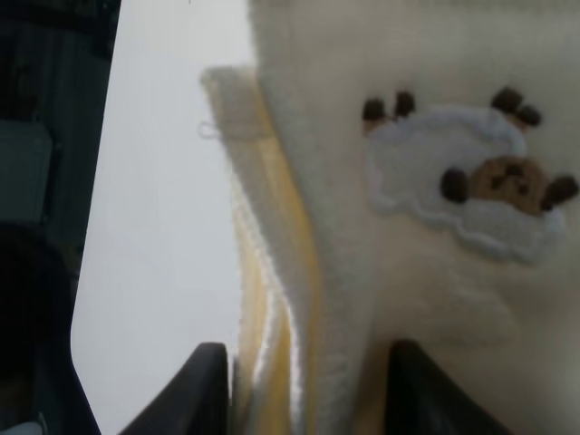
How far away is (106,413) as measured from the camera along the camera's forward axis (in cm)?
39.0

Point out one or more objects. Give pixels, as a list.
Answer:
- cream towel (363,299)

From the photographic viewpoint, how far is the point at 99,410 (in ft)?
1.324
